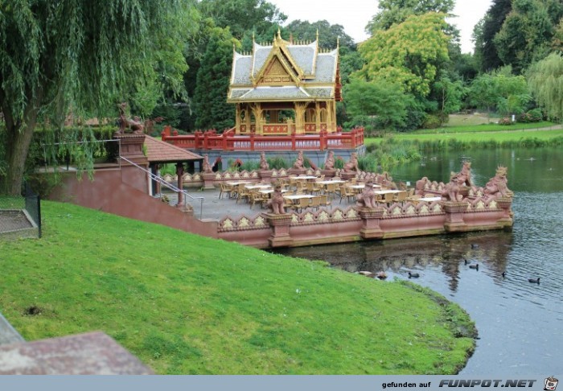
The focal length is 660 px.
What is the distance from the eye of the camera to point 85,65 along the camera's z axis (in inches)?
649

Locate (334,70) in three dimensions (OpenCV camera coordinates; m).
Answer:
(3.82, -9.07, 47.88)

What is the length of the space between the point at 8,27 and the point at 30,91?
70.5 inches

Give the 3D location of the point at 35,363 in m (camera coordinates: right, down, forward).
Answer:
(-1.08, 0.73, 2.89)

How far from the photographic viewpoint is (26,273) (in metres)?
11.0

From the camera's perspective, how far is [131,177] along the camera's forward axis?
68.9 feet

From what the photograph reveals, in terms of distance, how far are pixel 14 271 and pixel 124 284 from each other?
5.93ft

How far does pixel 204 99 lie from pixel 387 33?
2934 centimetres

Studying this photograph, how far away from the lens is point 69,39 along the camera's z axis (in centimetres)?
1554

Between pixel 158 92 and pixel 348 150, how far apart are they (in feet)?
57.5

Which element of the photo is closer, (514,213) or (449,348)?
(449,348)

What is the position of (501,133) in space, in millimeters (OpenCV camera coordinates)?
(24505, -6944, 73500)

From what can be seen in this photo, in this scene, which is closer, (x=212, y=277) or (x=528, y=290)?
(x=212, y=277)

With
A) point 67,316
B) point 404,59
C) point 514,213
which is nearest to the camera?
point 67,316

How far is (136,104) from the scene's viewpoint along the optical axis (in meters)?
28.6

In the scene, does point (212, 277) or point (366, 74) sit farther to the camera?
point (366, 74)

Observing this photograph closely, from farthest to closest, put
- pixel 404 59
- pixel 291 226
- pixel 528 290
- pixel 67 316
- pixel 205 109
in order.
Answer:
pixel 404 59
pixel 205 109
pixel 291 226
pixel 528 290
pixel 67 316

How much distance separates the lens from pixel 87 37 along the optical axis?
16.2m

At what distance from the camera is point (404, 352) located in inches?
449

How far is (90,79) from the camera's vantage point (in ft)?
54.4

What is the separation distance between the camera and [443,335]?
13.0 m

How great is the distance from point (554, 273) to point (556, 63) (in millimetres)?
55062

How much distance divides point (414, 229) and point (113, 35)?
44.2ft
